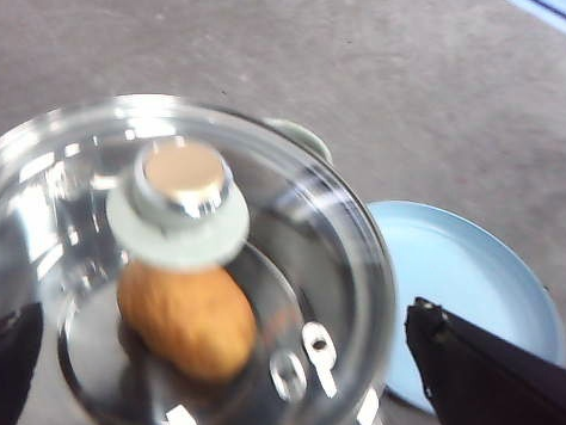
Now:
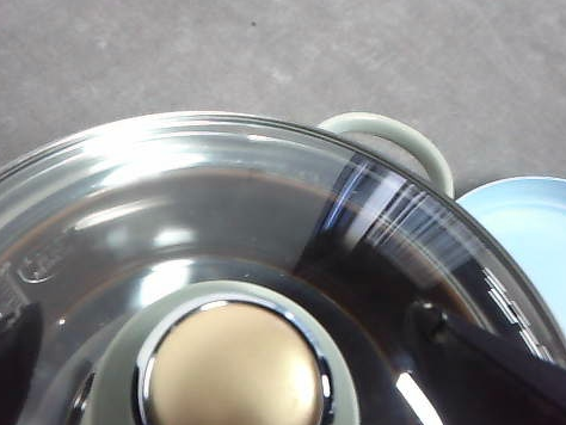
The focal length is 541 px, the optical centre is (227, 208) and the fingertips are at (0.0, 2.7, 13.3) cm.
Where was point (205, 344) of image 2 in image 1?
[173, 157]
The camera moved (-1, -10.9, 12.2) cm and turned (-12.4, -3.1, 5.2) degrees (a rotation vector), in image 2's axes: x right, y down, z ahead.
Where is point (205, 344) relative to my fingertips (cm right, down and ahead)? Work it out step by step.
Match in image 1: (173, 157)
Lens distortion: small
Without the rotation = (173, 157) rotated by (12.4, 3.1, -5.2) degrees = (191, 39)
Parallax in y = 39 - 344 = -305 px
Pixels from centre = 39 - 208 = -169 px
Depth = (focal length * move down - pixels from centre * move ahead) / parallax = (541 * (-10.9) - (-169) * 12.2) / (-305) = (-5896.9 - (-2061.8)) / (-305) = -3835.1 / (-305) = 12.6 cm
Right of the camera = (x - centre x) * depth / focal length = (205 - 227) * 12.6 / 541 = -0.5 cm
Down from the camera = (y - centre y) * depth / focal length = (344 - 208) * 12.6 / 541 = 3.2 cm
From the fingertips = (right, down, depth) - fingertips = (-0.5, 3.2, 12.6) - (0.0, 2.7, 13.3) = (-0.5, 0.5, -0.7) cm
Between the fingers? yes
